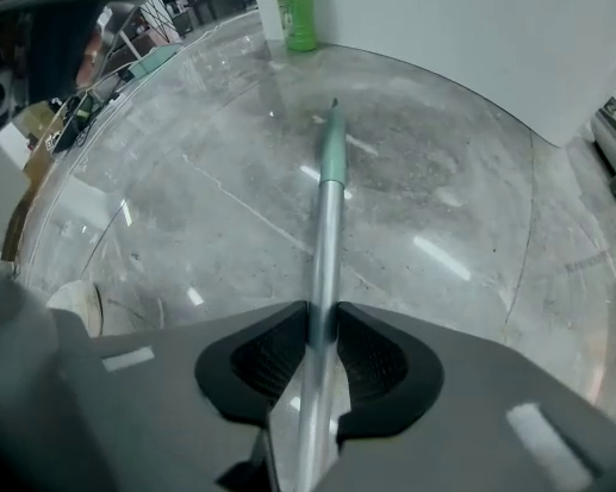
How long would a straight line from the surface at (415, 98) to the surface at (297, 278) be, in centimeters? 25.3 centimeters.
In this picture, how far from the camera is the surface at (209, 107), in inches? 8.5 inches.
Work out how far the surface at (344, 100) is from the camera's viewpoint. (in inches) 6.7 inches.
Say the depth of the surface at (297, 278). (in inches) 4.9 inches.
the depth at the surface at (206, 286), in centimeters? 13.5 centimeters.
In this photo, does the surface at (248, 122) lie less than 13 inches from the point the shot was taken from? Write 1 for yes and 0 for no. 1
